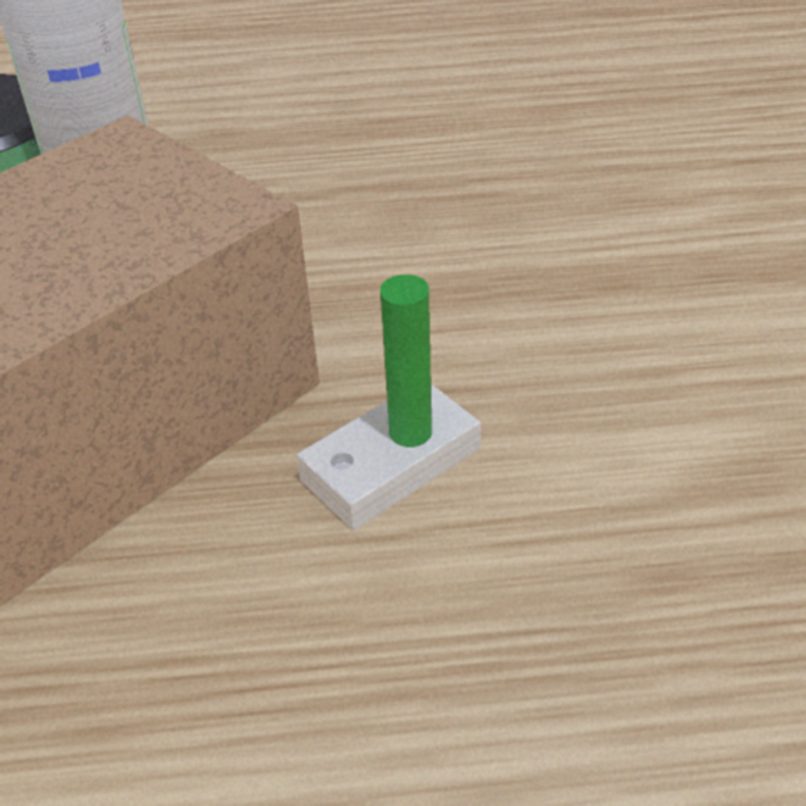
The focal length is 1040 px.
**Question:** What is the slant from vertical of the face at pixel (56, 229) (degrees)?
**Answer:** 90 degrees

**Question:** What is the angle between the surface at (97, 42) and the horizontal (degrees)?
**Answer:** 90 degrees

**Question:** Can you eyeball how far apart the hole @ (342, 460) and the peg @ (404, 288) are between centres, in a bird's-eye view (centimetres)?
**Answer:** 2.8 centimeters

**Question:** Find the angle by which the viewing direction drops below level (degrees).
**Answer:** 44 degrees

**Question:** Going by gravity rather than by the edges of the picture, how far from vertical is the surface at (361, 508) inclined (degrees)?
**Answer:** 1 degree

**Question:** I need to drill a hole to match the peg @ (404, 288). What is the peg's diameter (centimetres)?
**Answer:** 1.6 centimeters

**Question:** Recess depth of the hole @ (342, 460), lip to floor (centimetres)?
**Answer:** 0.5 centimeters

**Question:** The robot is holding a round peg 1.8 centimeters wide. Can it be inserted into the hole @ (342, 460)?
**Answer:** no

